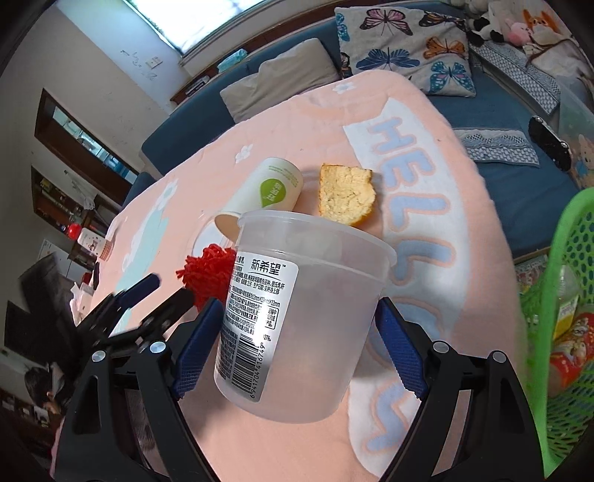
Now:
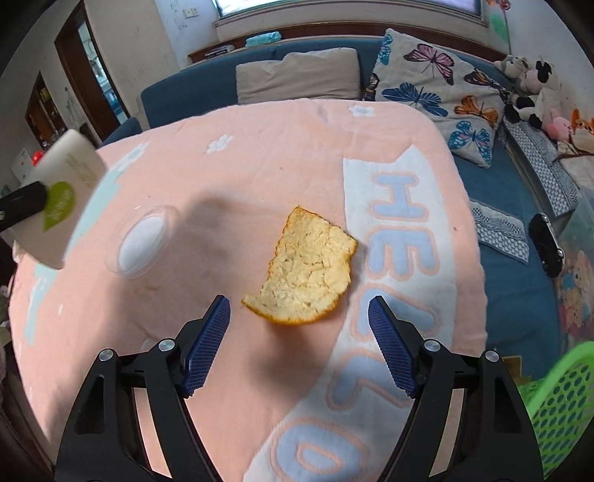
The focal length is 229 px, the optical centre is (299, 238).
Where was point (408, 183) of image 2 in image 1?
[395, 124]
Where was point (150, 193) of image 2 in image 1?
[202, 209]
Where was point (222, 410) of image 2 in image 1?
hidden
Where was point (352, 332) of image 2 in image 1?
[391, 227]
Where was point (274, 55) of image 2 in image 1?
[248, 70]
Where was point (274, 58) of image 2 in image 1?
[250, 72]
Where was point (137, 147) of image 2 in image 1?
[168, 186]
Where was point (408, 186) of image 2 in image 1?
[396, 126]
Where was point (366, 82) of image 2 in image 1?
[339, 62]
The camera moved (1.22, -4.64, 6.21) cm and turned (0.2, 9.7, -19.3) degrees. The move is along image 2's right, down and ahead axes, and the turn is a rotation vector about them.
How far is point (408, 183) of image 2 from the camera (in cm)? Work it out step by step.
Match in image 1: (395, 124)
Lens distortion: too large to triangulate
Depth ≈ 19.5 cm
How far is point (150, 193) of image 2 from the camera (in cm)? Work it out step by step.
Match in image 1: (202, 209)
Lens distortion: too large to triangulate
Depth ≈ 26.2 cm
